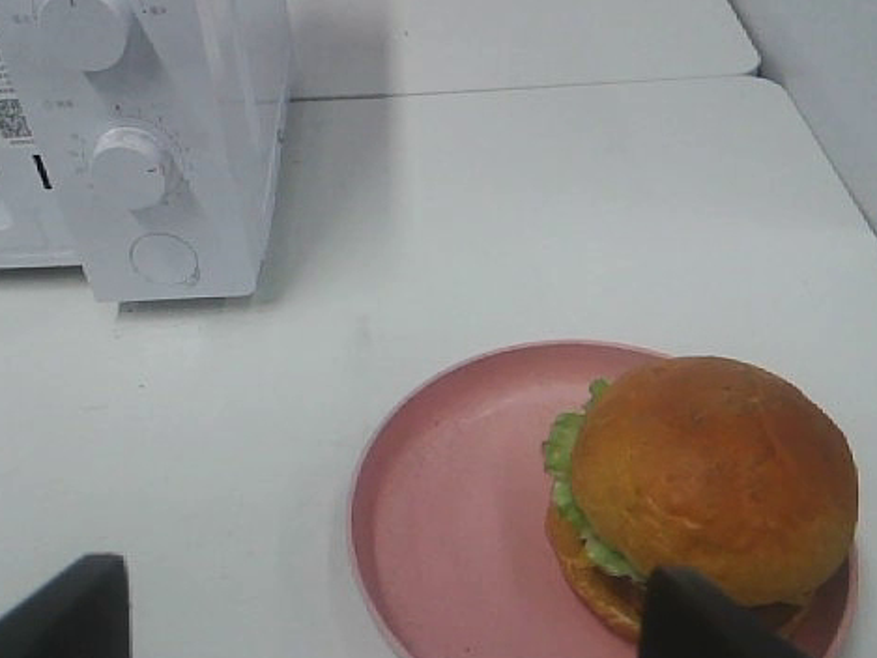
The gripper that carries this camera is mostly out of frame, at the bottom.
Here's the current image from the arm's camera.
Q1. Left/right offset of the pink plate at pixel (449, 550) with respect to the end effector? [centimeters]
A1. right 3.0 cm

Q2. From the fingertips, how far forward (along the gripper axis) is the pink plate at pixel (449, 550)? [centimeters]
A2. roughly 25.6 cm

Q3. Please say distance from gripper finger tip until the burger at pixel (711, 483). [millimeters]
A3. roughly 231 mm

